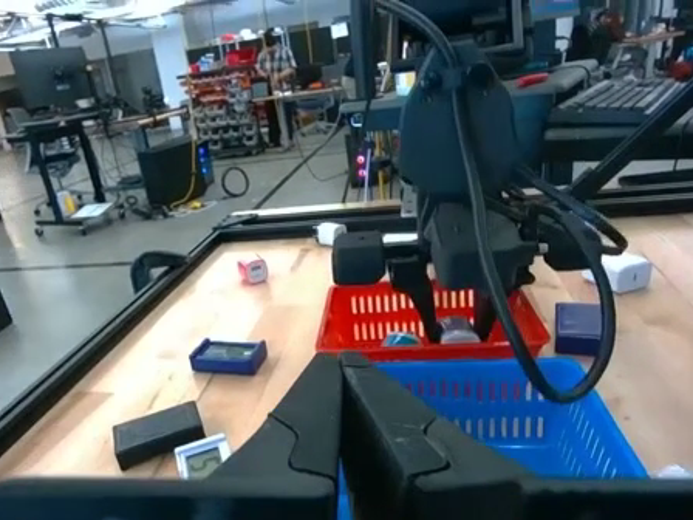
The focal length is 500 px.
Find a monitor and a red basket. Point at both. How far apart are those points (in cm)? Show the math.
Monitor: at (51, 68), depth ≈ 347.4 cm
Red basket: at (368, 311), depth ≈ 44.2 cm
Gap in the image plane ≈ 232.0 cm
Depth gap = 347.4 − 44.2 = 303.2 cm
Distance = √(gap in the image plane² + depth gap²) = √(232.0² + 303.2²) = 381.8 cm
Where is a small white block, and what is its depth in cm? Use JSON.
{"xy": [625, 268], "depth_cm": 46.6}
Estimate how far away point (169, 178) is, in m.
4.17
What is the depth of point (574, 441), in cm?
27.8
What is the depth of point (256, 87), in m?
4.79
